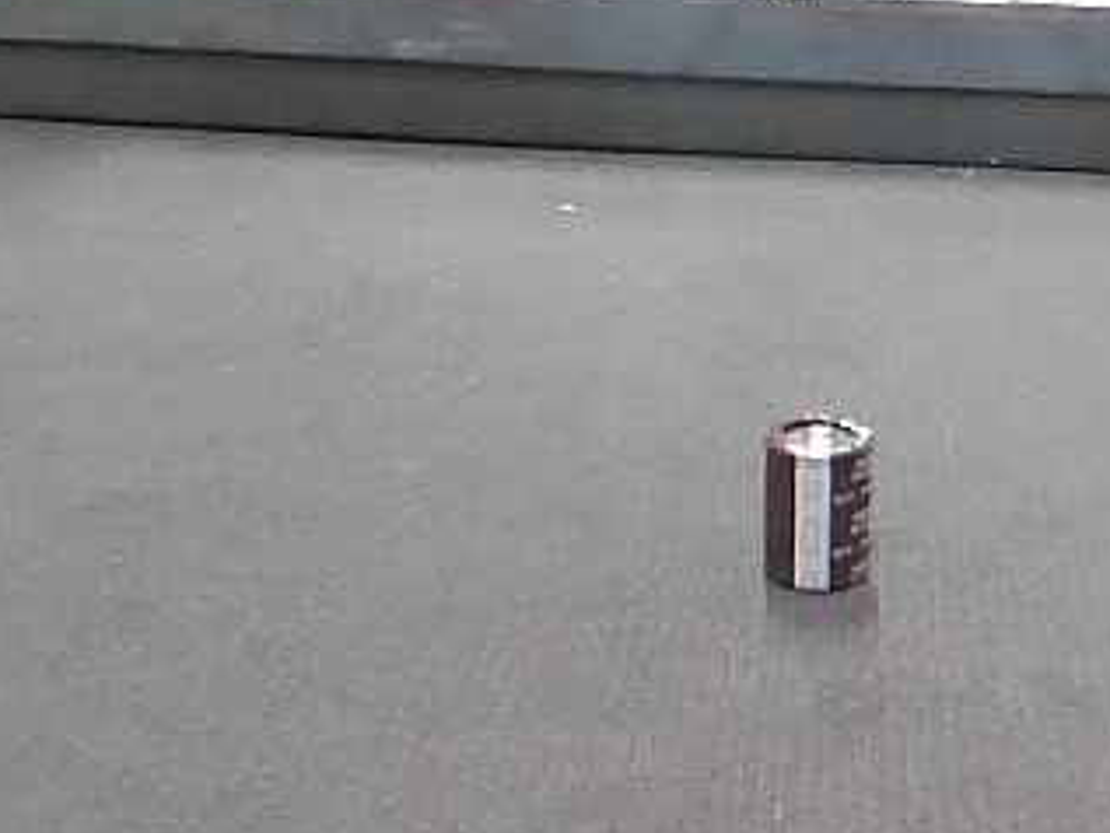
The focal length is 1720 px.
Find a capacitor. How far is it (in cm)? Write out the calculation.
Position in the image: (821, 505)
Edge pixels: (817, 418), (817, 593)
Size in pixels = 593 - 418 = 175 px
Actual size: about 4.9 cm
Distance from the camera = focal length * actual size / size in pixels = 1720 * 4.9 / 175 = 48.2 cm
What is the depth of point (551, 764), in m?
0.40
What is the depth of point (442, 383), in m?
0.61
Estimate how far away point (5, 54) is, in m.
0.92
